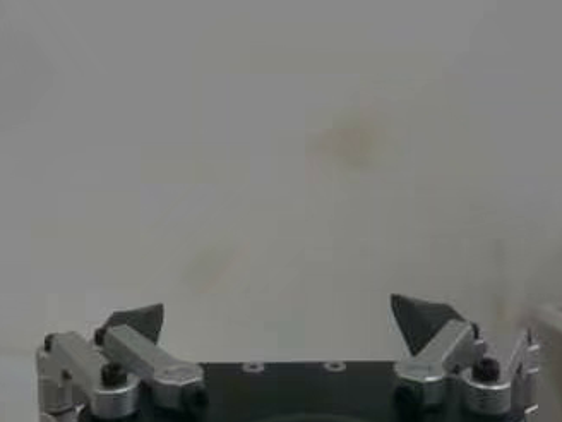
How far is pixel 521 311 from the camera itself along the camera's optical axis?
0.752 m

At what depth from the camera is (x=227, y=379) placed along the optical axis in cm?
16.4

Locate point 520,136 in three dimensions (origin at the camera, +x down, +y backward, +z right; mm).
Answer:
(-94, -718, 300)

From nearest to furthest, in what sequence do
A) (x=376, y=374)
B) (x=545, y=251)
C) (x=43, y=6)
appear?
(x=376, y=374) → (x=43, y=6) → (x=545, y=251)

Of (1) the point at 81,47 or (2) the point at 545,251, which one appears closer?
(1) the point at 81,47

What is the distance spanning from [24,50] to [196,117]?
224 millimetres

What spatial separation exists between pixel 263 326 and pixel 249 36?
1.185 feet

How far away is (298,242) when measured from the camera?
71.4cm

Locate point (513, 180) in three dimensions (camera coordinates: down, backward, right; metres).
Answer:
(-0.039, -0.725, 0.293)

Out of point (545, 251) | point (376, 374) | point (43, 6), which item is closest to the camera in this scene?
point (376, 374)

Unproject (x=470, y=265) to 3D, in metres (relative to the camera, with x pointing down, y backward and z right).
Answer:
(0.068, -0.736, 0.241)

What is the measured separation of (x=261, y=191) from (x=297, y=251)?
0.088 meters

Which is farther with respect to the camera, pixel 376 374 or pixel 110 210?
pixel 110 210

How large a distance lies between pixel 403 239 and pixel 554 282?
0.681 feet

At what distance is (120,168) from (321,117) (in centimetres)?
25.5

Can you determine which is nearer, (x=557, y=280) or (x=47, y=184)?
(x=47, y=184)

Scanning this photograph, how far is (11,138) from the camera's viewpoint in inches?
26.53

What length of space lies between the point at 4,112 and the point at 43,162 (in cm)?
7.8

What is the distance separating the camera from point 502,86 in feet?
2.322

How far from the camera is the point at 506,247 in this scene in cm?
73.7

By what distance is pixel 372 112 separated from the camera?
27.54 inches

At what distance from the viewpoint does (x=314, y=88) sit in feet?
2.266

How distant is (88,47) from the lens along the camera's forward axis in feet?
2.181
